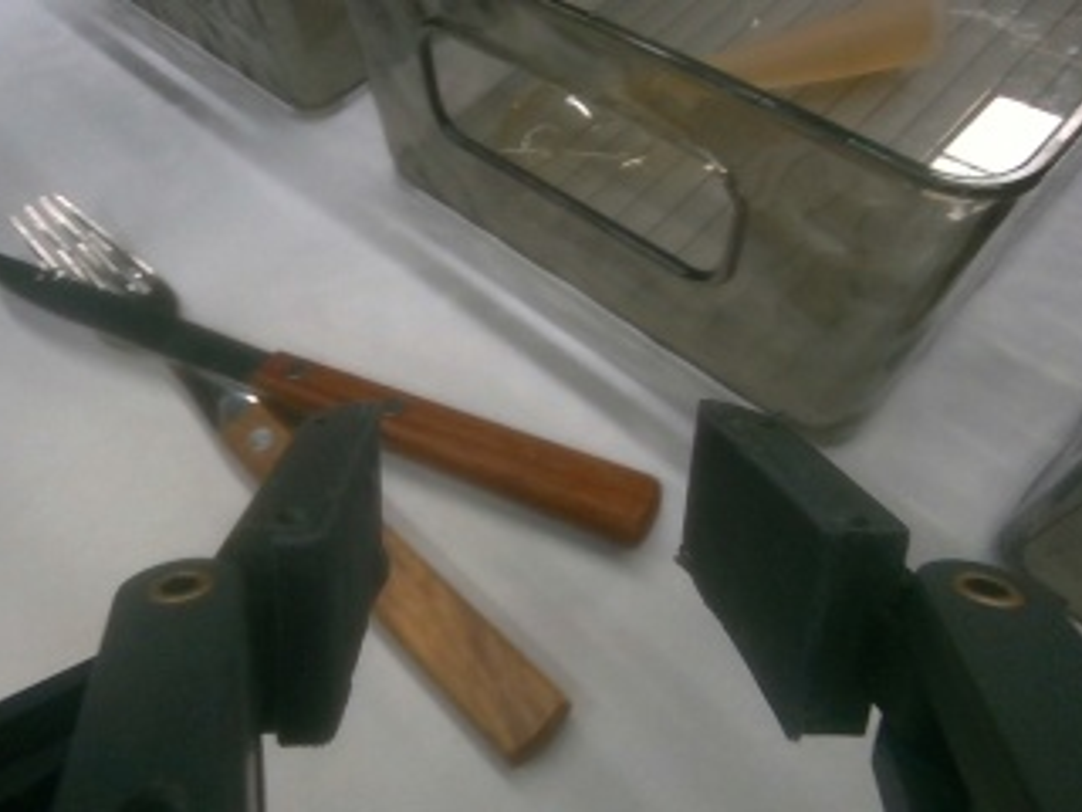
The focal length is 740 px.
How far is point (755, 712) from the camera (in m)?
0.137
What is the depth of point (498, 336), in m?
0.189
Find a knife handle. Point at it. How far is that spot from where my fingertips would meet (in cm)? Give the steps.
Where the fingertips would meet: pixel (527, 449), depth ≈ 11.2 cm
Knife handle: pixel (576, 485), depth ≈ 15.2 cm
Forward = object depth − fingertip depth = 15.2 − 11.2 = 4.0 cm
Right of the fingertips ≈ 1.3 cm
Down from the fingertips ≈ 1.0 cm
Straight-line distance = √(forward² + right² + down²) = √(4.0² + 1.3² + 1.0²) = 4.3 cm
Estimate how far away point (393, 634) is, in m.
0.147
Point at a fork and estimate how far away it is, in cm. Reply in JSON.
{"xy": [512, 702], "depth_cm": 13.4}
